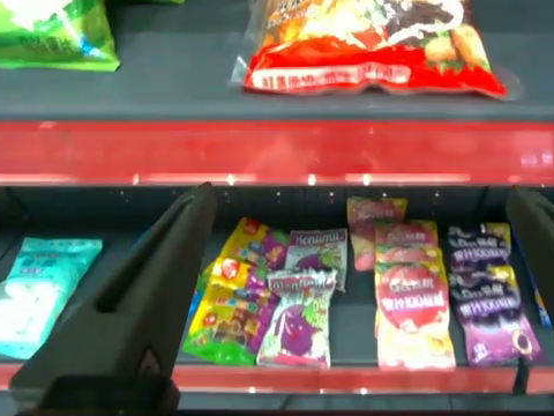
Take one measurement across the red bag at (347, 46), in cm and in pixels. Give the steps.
Real size ≈ 17.9 cm
Opposite edges: (243, 44), (484, 49)
Apparent size = √((484 − 243)² + (49 − 44)²) = 241 px
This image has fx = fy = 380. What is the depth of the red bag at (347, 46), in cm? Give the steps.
Distance from the camera = focal length × real size ÷ apparent size = 380 × 17.9 ÷ 241 = 28.2 cm
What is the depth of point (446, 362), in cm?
54.2
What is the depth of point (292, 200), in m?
0.69
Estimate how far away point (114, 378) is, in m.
0.07
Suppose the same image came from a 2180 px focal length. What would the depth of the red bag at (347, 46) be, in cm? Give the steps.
Distance from the camera = focal length × real size ÷ apparent size = 2180 × 17.9 ÷ 241 = 161.9 cm
